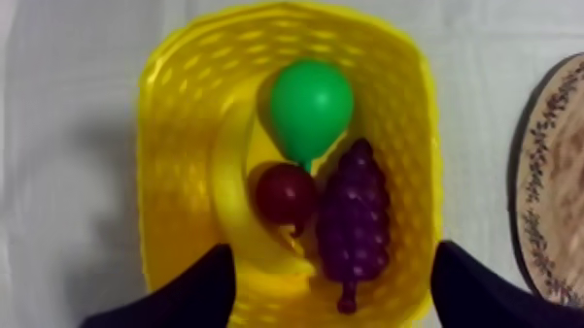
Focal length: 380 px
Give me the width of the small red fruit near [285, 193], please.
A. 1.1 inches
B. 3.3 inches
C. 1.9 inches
C. 1.9 inches
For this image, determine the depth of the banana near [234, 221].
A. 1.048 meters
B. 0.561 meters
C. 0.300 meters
C. 0.300 meters
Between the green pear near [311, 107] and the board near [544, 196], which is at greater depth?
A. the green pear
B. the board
B. the board
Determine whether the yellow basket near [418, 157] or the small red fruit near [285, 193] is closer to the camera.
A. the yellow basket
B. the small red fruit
A. the yellow basket
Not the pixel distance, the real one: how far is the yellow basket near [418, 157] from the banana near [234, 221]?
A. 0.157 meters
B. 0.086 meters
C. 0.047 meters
A. 0.157 meters
